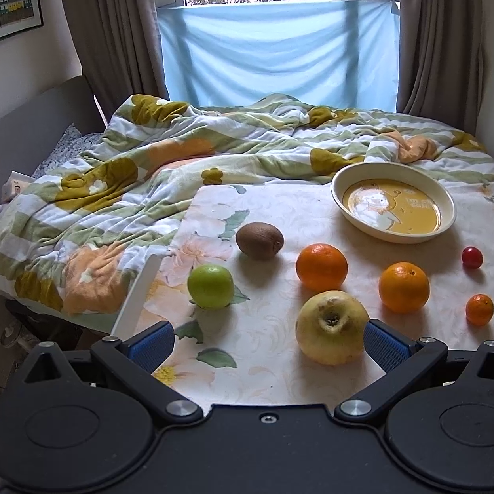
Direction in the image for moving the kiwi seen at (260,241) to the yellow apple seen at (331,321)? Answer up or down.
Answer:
Down
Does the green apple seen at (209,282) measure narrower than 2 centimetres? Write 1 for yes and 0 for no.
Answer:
0
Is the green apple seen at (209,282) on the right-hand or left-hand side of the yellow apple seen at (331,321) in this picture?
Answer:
Left
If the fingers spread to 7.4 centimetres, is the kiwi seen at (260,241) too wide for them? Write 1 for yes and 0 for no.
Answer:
0
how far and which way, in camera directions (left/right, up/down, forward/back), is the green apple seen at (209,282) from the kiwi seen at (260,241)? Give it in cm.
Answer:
Left by 5.2 centimetres, down by 4.5 centimetres and back by 4.8 centimetres
